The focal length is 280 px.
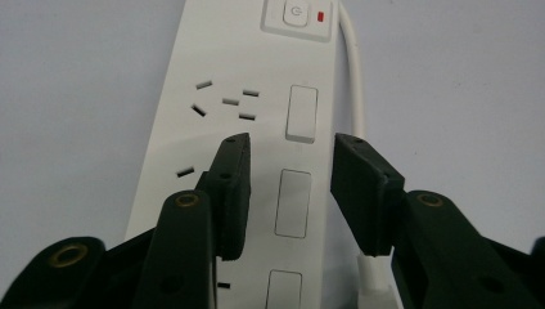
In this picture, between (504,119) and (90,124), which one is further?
(504,119)

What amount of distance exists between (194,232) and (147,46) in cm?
14.3

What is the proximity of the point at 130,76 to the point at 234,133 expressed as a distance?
0.255 feet

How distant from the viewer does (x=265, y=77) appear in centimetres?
14.1

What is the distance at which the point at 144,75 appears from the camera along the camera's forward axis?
0.527ft

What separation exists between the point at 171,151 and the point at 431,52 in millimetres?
178

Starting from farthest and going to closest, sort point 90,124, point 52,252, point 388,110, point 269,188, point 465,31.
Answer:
point 465,31 → point 388,110 → point 90,124 → point 269,188 → point 52,252

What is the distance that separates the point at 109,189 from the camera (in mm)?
142

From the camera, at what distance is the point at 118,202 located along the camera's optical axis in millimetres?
141

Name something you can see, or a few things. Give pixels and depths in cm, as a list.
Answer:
- small red indicator (321, 16): 15.2 cm
- white power strip (257, 129): 13.4 cm

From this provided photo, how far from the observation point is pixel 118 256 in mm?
64

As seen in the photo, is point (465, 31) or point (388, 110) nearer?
point (388, 110)

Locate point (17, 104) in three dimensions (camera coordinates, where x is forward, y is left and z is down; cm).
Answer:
(14.9, 13.7, -2.6)

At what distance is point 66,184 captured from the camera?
0.461 feet

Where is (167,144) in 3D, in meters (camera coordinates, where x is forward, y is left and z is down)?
(0.128, 0.047, -0.004)

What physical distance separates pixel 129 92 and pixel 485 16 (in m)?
0.25

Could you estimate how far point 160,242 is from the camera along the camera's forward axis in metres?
0.06

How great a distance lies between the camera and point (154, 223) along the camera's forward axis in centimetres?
11.0
